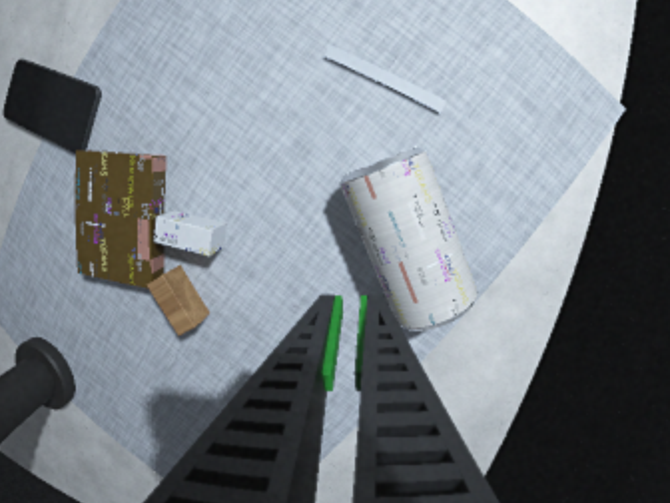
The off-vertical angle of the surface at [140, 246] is 88 degrees.
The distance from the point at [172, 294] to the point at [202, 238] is 5.8 cm.
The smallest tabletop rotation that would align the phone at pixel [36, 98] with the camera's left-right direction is 21 degrees.
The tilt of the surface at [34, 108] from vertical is 90 degrees.
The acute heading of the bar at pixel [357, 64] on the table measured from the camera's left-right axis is 26 degrees.
